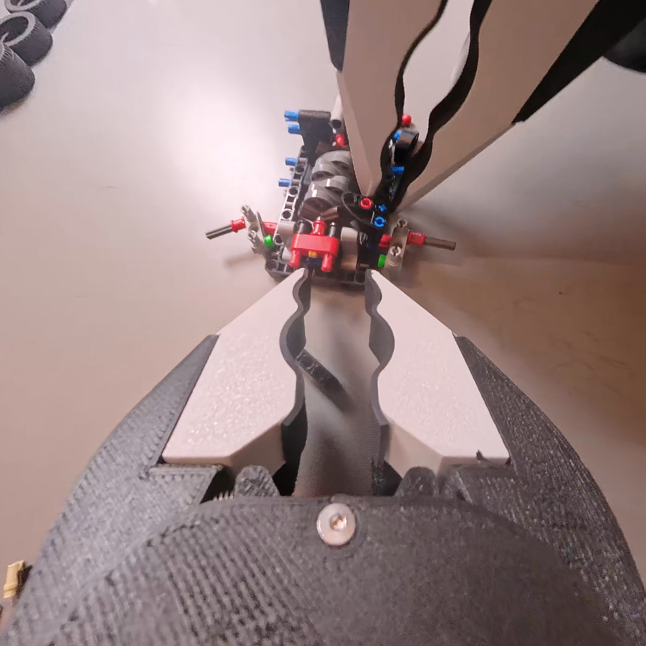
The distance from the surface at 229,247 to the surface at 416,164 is 0.12 meters.
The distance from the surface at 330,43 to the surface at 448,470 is 0.12 meters.
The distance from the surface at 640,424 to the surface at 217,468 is 0.18 meters.
